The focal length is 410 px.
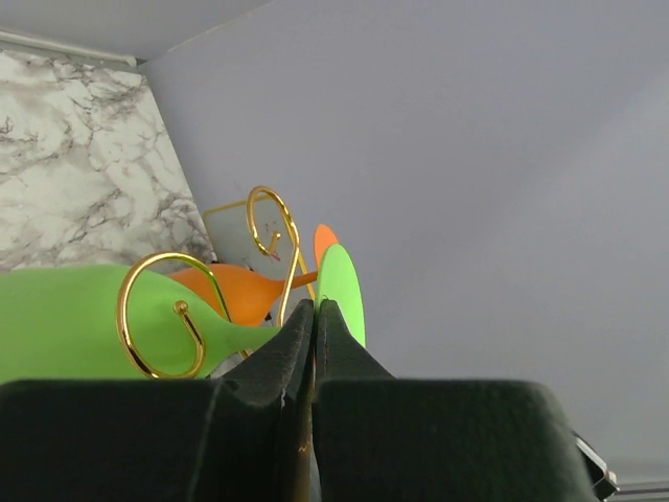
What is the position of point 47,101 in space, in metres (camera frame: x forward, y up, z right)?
(0.515, 0.196, -0.370)

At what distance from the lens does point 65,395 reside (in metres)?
0.03

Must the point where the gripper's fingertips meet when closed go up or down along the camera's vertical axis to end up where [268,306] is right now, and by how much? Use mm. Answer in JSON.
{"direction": "down", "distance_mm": 24}

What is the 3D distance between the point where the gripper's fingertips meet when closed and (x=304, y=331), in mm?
39

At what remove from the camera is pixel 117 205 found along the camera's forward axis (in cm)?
58.4

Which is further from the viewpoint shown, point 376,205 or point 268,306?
point 376,205

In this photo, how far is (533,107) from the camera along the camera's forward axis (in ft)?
2.05

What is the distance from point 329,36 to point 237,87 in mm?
185

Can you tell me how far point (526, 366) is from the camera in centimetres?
75.1

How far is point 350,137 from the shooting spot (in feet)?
2.31

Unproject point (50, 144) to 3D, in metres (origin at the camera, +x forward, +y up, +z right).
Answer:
(0.503, 0.138, -0.357)

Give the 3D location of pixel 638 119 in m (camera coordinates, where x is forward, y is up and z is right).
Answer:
(0.595, 0.200, 0.441)

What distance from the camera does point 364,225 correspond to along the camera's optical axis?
0.74 metres

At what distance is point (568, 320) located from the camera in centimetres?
70.8

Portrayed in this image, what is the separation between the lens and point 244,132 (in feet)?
2.45

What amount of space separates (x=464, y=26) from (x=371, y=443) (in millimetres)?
713

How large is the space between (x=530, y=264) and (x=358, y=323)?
1.948ft

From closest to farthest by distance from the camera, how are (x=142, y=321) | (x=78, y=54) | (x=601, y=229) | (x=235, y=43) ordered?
(x=142, y=321) → (x=78, y=54) → (x=601, y=229) → (x=235, y=43)

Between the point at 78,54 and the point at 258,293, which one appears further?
the point at 78,54

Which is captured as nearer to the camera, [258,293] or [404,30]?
[258,293]

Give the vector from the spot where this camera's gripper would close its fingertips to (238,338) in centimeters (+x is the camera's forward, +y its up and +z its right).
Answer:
(2.5, -1.6, -3.5)

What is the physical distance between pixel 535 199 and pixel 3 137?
72.6 centimetres

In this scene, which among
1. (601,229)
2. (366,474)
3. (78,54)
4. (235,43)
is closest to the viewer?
(366,474)

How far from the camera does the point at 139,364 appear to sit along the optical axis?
16.4 centimetres

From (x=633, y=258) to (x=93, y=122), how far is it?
0.85 metres

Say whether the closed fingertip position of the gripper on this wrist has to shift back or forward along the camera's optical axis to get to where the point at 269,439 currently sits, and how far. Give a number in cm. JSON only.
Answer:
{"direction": "back", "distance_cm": 9.9}

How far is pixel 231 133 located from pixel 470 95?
421 mm
